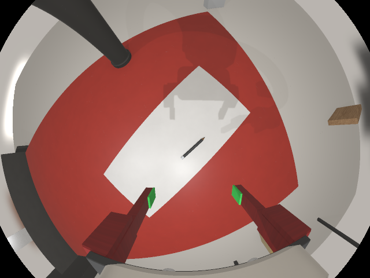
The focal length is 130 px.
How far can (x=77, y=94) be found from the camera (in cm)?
42.1

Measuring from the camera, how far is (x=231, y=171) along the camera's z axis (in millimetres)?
422

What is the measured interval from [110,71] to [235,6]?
200.9 cm

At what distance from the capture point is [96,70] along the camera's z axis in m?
0.417

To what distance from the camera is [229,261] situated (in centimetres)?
109.9

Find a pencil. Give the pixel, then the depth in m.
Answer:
(192, 148), 0.410 m

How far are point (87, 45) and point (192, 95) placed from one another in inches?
74.68

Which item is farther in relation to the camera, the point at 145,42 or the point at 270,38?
the point at 270,38

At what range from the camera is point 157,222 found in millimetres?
431

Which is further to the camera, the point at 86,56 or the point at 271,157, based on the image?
the point at 86,56

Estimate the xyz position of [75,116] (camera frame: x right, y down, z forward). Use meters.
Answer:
(-0.503, -0.105, 0.424)

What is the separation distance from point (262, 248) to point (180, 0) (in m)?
3.675

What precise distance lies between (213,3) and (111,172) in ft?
6.566

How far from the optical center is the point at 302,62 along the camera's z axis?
101.1 centimetres

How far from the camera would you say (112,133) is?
0.423 meters

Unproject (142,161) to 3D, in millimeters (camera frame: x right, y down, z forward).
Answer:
(-149, 80, 423)

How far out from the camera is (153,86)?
0.417m
